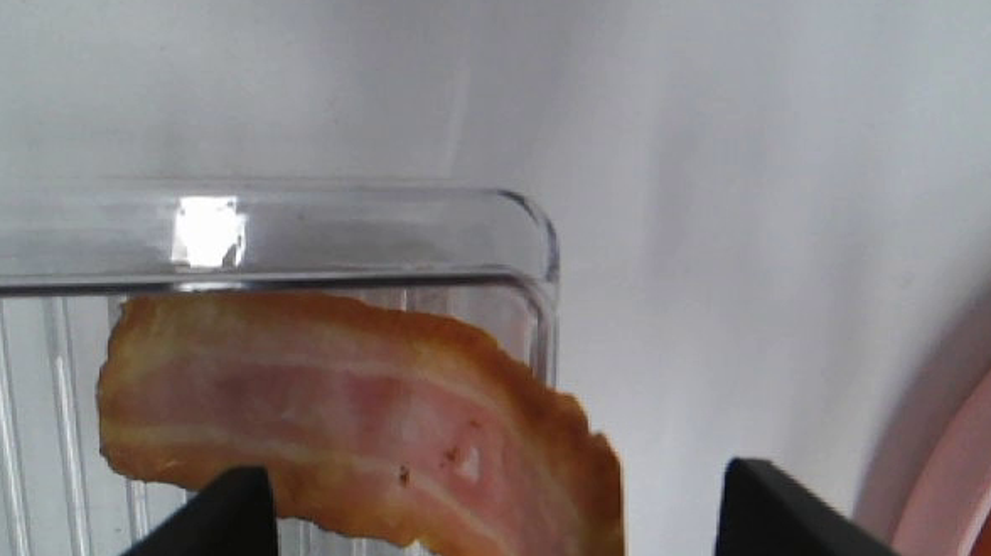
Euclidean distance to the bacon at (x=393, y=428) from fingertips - 4.2 cm
